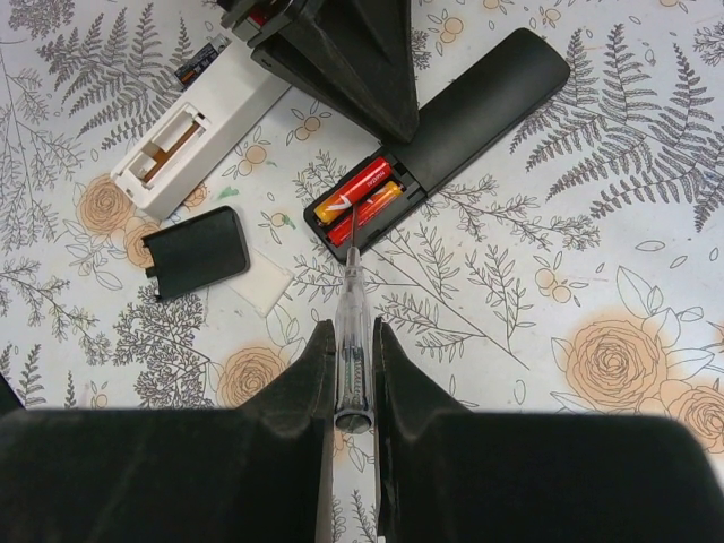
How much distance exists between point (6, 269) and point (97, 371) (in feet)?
0.317

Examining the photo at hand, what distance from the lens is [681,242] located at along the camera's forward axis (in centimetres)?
20.2

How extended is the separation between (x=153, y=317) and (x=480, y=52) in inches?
9.12

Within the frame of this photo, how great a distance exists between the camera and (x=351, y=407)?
3.88 inches

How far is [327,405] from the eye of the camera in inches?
3.47

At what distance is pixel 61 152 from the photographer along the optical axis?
0.929 feet

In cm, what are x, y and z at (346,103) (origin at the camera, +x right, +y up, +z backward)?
(-0.8, 8.4, -21.6)

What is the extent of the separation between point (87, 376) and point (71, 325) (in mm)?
32

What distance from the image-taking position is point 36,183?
0.925 ft

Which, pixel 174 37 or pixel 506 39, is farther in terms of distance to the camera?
pixel 174 37

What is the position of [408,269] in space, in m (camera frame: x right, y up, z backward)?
(0.023, 0.003, -0.224)

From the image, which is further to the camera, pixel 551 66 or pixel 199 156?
pixel 199 156

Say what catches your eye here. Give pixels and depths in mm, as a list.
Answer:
- white remote (204, 130): 249 mm
- black cover (196, 251): 241 mm
- black remote (487, 96): 220 mm

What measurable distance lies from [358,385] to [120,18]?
0.320m

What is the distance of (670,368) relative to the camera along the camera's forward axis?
0.193 meters

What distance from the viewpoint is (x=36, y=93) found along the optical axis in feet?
0.975

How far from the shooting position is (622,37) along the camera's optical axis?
226mm

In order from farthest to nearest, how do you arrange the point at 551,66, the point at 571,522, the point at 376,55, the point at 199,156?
1. the point at 199,156
2. the point at 551,66
3. the point at 376,55
4. the point at 571,522
